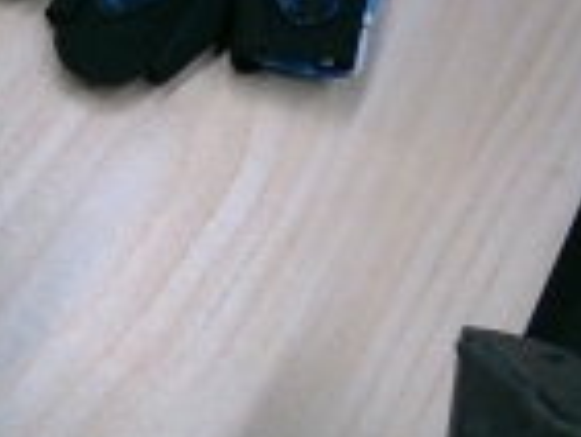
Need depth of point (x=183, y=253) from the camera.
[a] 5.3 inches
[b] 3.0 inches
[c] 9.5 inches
[a] 5.3 inches
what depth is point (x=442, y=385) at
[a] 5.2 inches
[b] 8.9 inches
[a] 5.2 inches
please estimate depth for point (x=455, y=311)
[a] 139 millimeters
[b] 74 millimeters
[a] 139 millimeters
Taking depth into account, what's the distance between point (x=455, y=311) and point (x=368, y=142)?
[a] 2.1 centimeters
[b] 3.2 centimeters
[b] 3.2 centimeters
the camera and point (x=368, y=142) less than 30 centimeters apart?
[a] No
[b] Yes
[b] Yes
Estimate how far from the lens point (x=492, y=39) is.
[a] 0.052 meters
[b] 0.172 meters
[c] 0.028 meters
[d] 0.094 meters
[b] 0.172 meters
